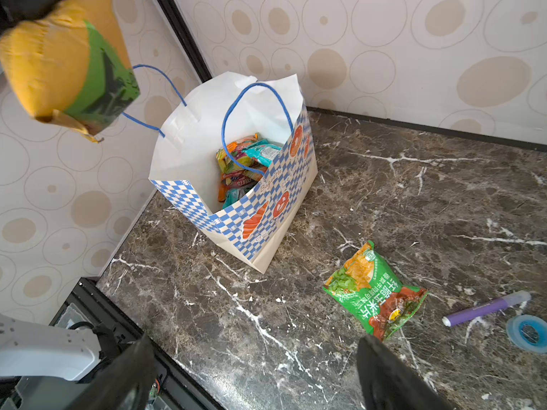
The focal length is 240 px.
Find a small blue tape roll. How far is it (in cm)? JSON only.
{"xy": [531, 333], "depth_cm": 37.0}
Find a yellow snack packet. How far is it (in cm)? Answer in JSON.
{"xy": [62, 54], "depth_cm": 16.8}
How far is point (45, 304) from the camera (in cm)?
66.2
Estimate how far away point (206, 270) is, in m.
0.60
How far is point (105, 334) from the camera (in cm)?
49.9
